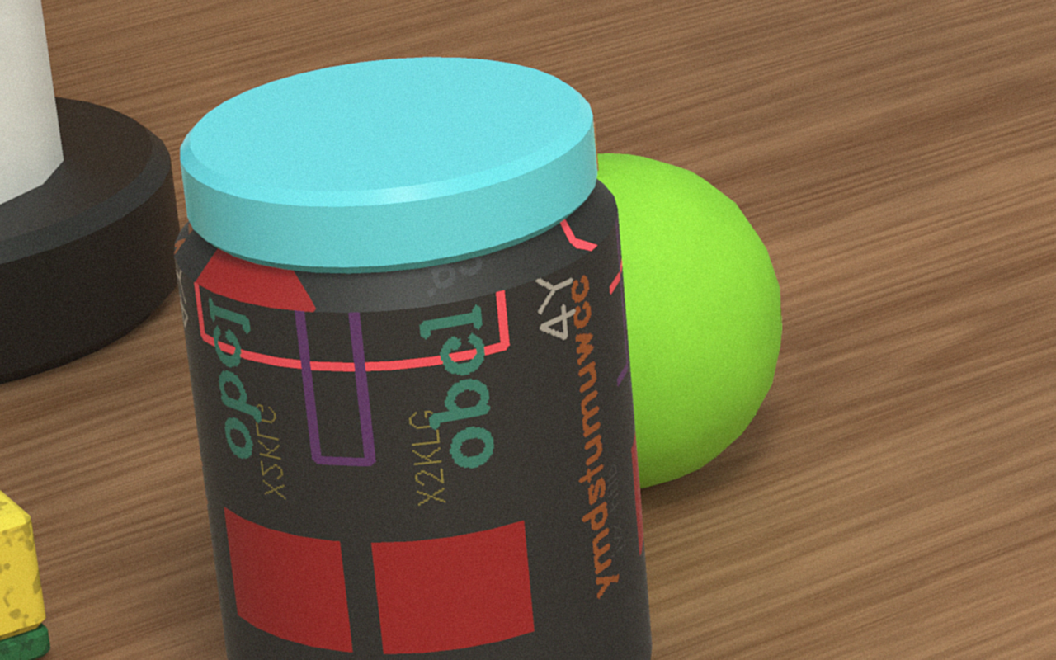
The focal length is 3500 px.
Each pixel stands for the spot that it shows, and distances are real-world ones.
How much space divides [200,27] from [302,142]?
1.507 feet

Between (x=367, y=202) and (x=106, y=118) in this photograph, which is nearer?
(x=367, y=202)

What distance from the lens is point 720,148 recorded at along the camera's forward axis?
0.928m

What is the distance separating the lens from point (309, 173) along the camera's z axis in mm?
598

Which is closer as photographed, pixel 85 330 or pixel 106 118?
pixel 85 330

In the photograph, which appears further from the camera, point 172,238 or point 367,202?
point 172,238

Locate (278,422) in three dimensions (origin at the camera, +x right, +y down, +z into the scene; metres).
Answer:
(-0.043, 0.016, 0.606)

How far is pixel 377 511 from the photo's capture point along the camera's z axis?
23.86 inches

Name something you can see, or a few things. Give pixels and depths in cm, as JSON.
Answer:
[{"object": "jar", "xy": [412, 369], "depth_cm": 59.5}]

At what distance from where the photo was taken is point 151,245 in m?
0.840

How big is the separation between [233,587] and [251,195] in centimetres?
8.0

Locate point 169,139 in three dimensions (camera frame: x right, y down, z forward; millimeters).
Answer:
(-100, -53, 971)

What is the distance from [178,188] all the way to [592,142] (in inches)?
13.13

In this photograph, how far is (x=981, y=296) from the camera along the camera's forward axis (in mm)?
820

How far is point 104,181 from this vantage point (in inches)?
33.02

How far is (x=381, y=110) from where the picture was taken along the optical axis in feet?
2.052

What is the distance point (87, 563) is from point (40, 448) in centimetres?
6.3

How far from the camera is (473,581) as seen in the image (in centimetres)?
61.2
